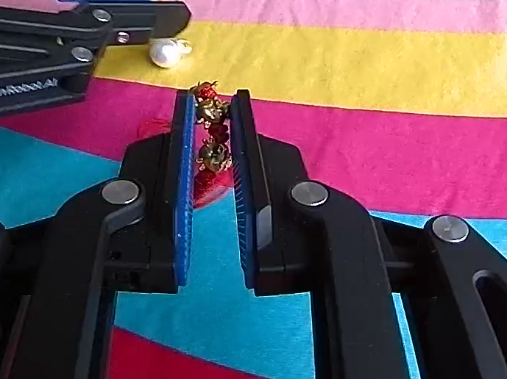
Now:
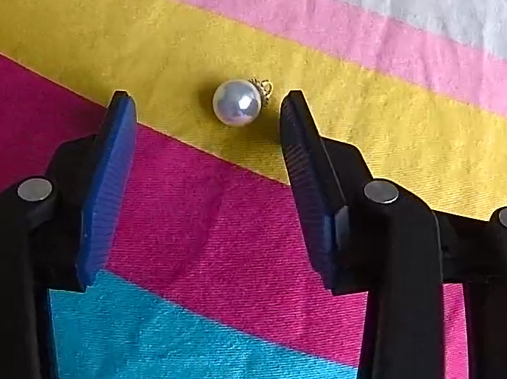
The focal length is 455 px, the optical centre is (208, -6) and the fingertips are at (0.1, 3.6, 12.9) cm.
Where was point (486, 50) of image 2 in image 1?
out of view
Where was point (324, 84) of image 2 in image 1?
[222, 37]
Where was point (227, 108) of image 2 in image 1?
[160, 57]
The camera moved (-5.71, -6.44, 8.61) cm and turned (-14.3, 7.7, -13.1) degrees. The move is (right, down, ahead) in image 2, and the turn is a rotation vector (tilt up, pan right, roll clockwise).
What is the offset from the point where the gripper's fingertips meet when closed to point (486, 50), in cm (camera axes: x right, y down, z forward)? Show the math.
Match in image 1: out of view, so can't triangulate
Depth by eye ~ 14.1 cm
Right of the camera ~ 10.0 cm
Down from the camera ~ 2.0 cm
From the fingertips = (right, down, depth) - fingertips = (10.0, 2.0, 14.1) - (0.1, 3.6, 12.9) = (9.9, -1.6, 1.2) cm
Between the fingers? no
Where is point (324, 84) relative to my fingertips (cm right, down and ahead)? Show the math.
Match in image 1: (222, 37)
Lens distortion: small
Without the rotation = (222, 37) rotated by (14.3, -7.7, 13.1) degrees = (164, -82)
Disparity in y = -82 - 84 = -166 px
Pixels from centre = -82 - (-6) = -76 px
Depth = (focal length * move down - pixels from centre * move ahead) / disparity = (455 * (-6.44) - (-76) * 8.61) / (-166) = (-2930.2 - (-654.36)) / (-166) = -2275.84 / (-166) = 13.7 cm
Right of the camera = (x - centre x) * depth / focal length = (324 - 208) * 13.7 / 455 = 3.5 cm
Down from the camera = (y - centre y) * depth / focal length = (84 - (-6)) * 13.7 / 455 = 2.7 cm
From the fingertips = (right, down, depth) - fingertips = (3.5, 2.7, 13.7) - (0.1, 3.6, 12.9) = (3.4, -0.9, 0.8) cm
Between the fingers? maybe
